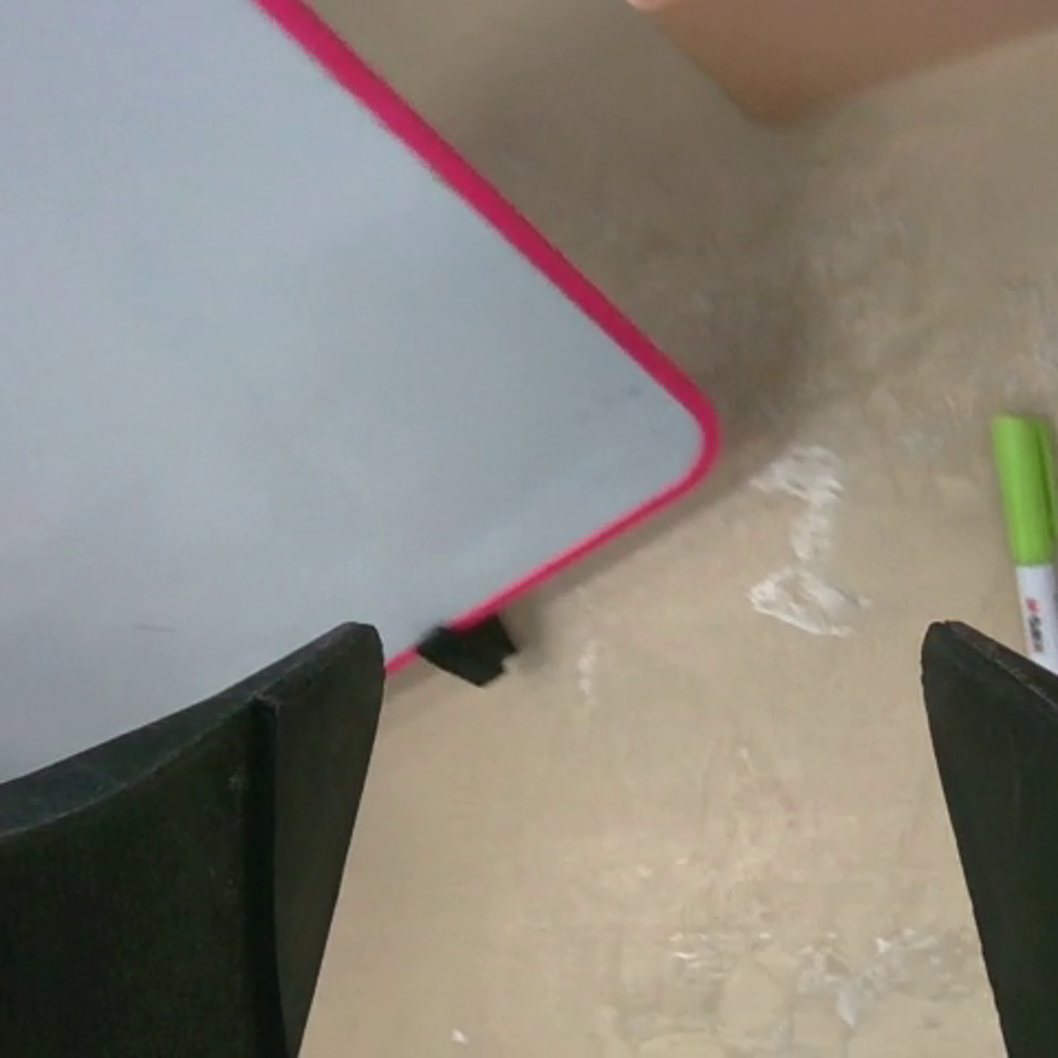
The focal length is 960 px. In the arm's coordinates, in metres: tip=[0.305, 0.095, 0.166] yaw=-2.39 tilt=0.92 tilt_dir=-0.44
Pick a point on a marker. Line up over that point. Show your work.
Marker: pixel (1023, 435)
Going straight down, the gripper lands at: (882, 567)
Gap right in the picture ≈ 0.040 m
Gap up in the picture ≈ 0.039 m
Picture right, in the arm's axes = (cos(yaw), sin(yaw)) = (cos(-2.39), sin(-2.39)) = (-0.731, -0.683)
Picture up, in the arm's axes = (-sin(yaw), cos(yaw)) = (0.683, -0.731)
Move = gap right * picture right + gap up * picture up = 0.040 * (-0.731, -0.683) + 0.039 * (0.683, -0.731) = (-0.003, -0.056) m
Goal = tip + move = (0.305, 0.095) + (-0.003, -0.056) = (0.302, 0.039) m
Length of the move = sqrt((-0.003)^2 + (-0.056)^2) = 0.056 m
Lined up before moving (within 0.02 m)? 0.056 >= 0.02, so no
